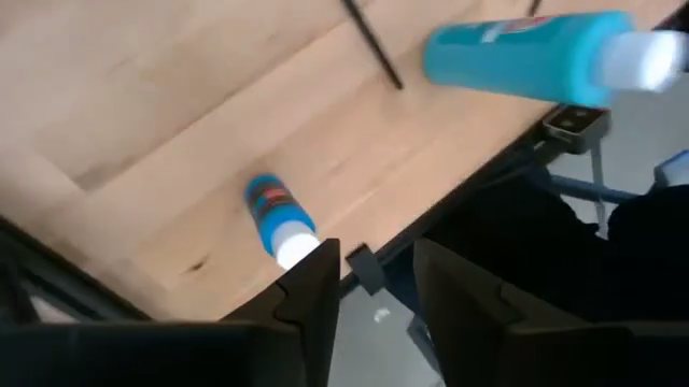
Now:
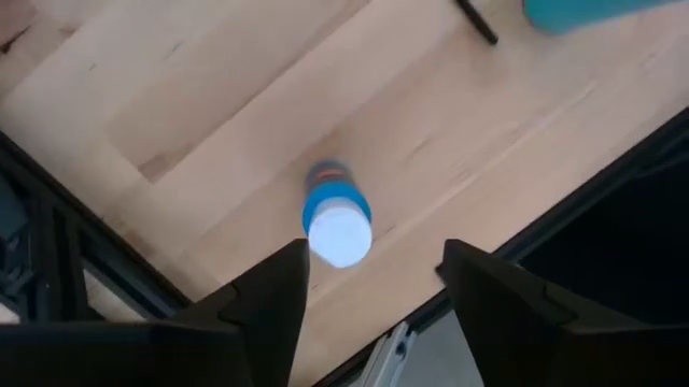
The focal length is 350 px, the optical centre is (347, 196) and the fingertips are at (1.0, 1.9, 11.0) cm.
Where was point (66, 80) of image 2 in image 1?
out of view
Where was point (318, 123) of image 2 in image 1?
[256, 144]
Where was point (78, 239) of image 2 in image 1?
[13, 261]
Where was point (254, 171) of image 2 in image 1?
[196, 184]
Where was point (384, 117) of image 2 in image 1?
[313, 141]
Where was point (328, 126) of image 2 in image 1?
[263, 148]
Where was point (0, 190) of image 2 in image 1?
out of view
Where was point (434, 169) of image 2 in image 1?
[350, 181]
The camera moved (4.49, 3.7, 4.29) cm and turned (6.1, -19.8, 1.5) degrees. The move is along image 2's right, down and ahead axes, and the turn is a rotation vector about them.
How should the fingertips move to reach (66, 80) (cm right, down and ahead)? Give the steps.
In image 1: out of view, so can't triangulate
Estimated depth ≈ 20.6 cm
Right of the camera ≈ -16.8 cm
Down from the camera ≈ -7.0 cm
From the fingertips = (right, down, depth) - fingertips = (-16.8, -7.0, 20.6) - (1.0, 1.9, 11.0) = (-17.8, -8.9, 9.6) cm
Between the fingers? no
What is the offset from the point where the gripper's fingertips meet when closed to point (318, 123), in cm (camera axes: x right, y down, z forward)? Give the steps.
In image 1: (256, 144)
Lens distortion: small
Corrected for the turn = (256, 144) rotated by (-6.1, 19.8, -1.5) degrees = (379, 184)
Parallax in x = 379 - 318 = 61 px
Pixels from centre = 379 - 347 = 32 px
Depth = (focal length · move right - pixels from centre · move ahead) / parallax = (350 · 4.49 - 32 · 4.29) / 61 = (1571.5 - 137.28) / 61 = 1434.22 / 61 = 23.5 cm
Right of the camera = (x - centre x) · depth / focal length = (318 - 347) · 23.5 / 350 = -1.9 cm
Down from the camera = (y - centre y) · depth / focal length = (123 - 196) · 23.5 / 350 = -4.9 cm
From the fingertips = (right, down, depth) - fingertips = (-1.9, -4.9, 23.5) - (1.0, 1.9, 11.0) = (-2.9, -6.8, 12.5) cm
Between the fingers? no
